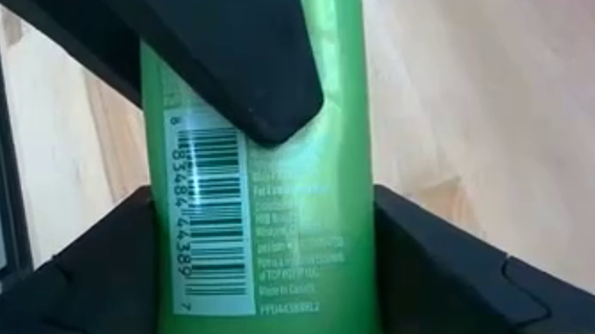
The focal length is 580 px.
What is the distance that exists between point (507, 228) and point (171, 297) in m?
0.179

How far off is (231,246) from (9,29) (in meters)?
0.346

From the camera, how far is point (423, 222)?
0.095 metres

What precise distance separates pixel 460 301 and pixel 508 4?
7.84 inches

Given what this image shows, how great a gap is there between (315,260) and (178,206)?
0.022m

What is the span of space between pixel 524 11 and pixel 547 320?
205 mm

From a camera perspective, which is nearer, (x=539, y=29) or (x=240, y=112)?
(x=240, y=112)

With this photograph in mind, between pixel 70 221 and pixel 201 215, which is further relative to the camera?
pixel 70 221

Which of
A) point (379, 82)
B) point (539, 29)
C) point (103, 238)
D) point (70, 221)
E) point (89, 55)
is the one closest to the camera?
point (103, 238)

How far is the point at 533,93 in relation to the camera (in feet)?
0.784

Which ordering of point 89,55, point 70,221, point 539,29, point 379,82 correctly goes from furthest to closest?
point 70,221 > point 379,82 > point 539,29 > point 89,55

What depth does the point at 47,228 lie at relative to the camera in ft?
1.052

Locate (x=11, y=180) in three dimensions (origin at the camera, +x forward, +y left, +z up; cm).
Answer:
(33.6, 17.6, -0.9)

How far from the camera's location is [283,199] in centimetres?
8.5

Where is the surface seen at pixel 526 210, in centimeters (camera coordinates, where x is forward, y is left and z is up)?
(23.5, -8.6, -1.6)

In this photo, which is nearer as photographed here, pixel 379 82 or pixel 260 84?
pixel 260 84

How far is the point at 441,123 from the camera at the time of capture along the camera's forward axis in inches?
9.85

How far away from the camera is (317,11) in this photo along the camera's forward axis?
0.088 m

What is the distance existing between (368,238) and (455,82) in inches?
6.79

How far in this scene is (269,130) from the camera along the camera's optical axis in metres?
0.083

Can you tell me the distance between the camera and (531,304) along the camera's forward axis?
0.070 meters

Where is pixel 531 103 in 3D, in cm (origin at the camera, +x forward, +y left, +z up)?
(23.9, -9.0, 2.5)

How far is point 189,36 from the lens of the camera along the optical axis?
0.074m
